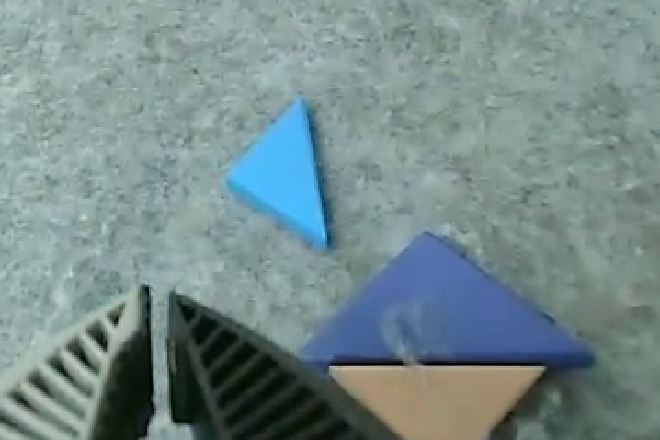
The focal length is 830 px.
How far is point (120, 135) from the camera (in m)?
0.238
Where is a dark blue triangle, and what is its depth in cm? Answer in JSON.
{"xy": [443, 319], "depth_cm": 18.7}
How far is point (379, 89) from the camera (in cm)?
24.3
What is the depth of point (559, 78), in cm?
23.4
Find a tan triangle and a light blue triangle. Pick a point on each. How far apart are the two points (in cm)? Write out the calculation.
Tan triangle: at (436, 407), depth: about 17.8 cm
Light blue triangle: at (282, 175), depth: about 22.3 cm
Offset across the image: about 5.8 cm
Depth offset = 22.3 - 17.8 = 4.5 cm
Straight-line distance = sqrt(offset across the image^2 + depth offset^2) = sqrt(5.8^2 + 4.5^2) = 7.3 cm
